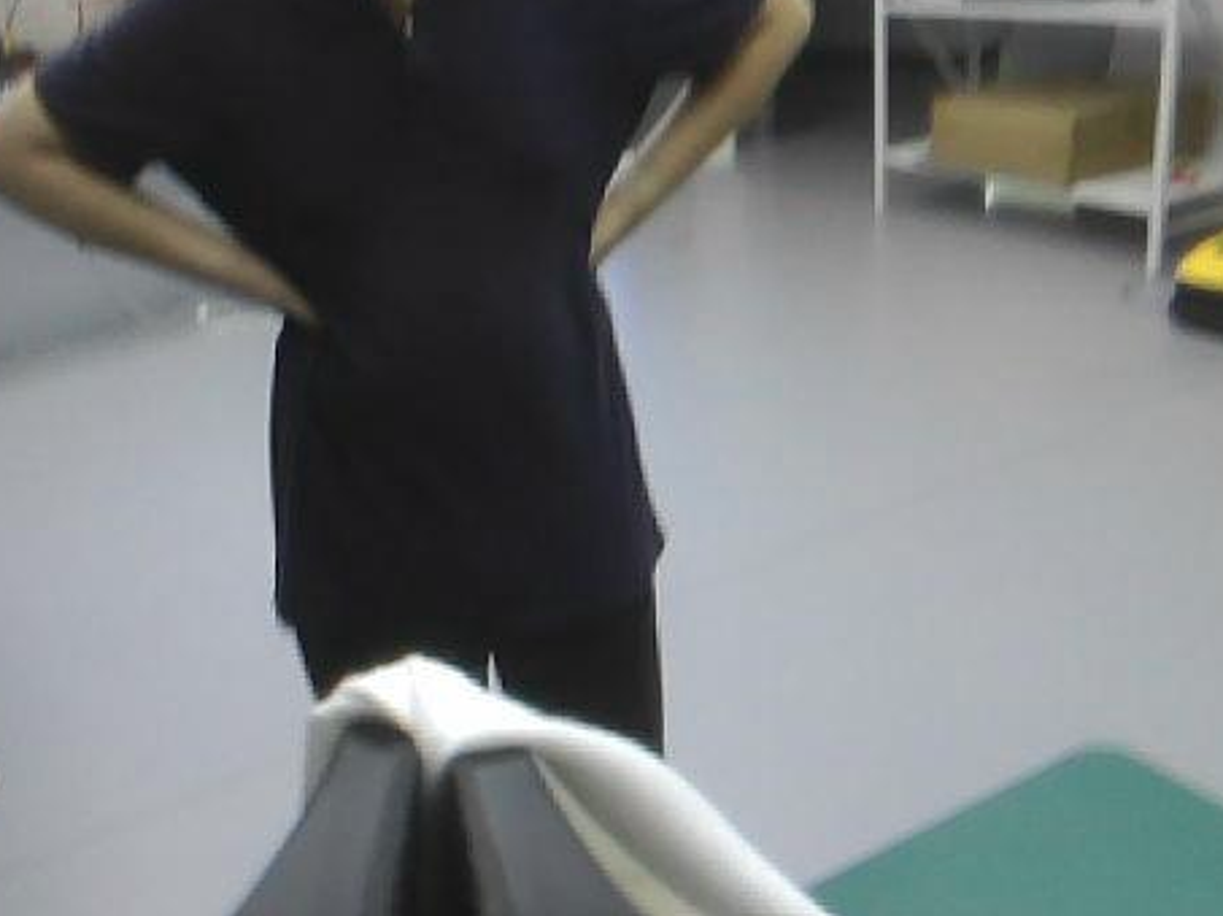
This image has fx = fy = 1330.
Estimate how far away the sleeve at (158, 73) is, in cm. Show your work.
Physical size ≈ 12.4 cm
Edge pixels: (115, 14), (203, 133)
Size in pixels = √((203 - 115)² + (133 - 14)²) = 148 px
Depth = focal length · physical size / size in pixels = 1330 · 12.4 / 148 = 111.4 cm
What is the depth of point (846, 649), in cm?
272.5
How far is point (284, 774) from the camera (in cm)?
265.4
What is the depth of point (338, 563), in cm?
129.9
